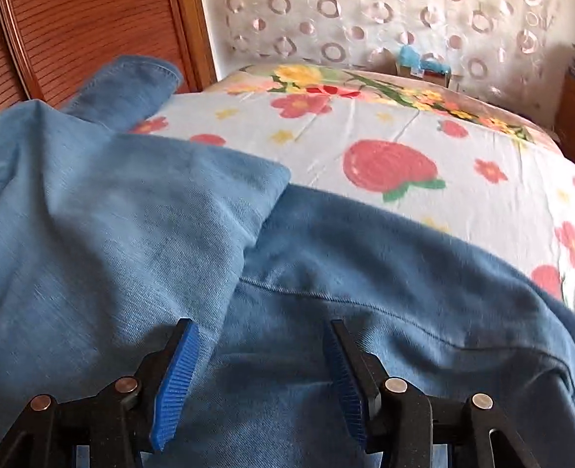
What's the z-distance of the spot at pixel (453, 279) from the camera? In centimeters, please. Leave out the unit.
16.0

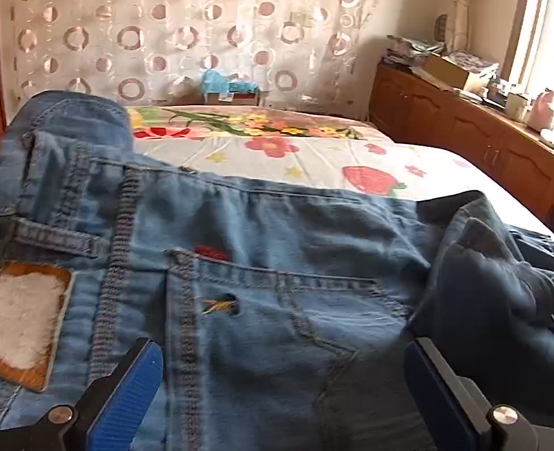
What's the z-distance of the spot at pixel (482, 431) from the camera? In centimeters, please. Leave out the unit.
5.9

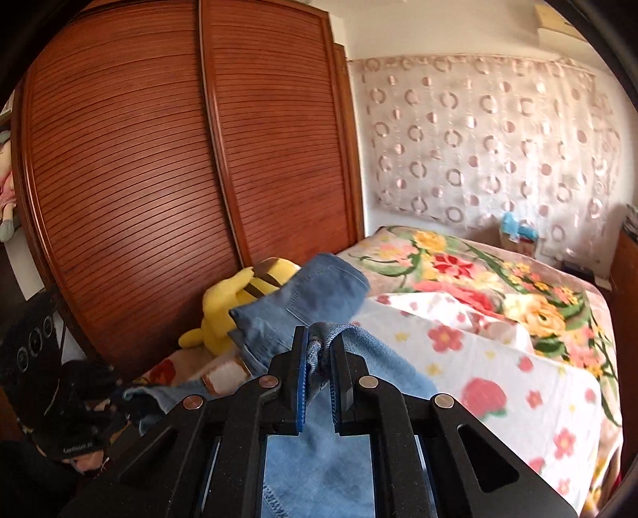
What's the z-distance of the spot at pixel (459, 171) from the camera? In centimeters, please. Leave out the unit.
166.8

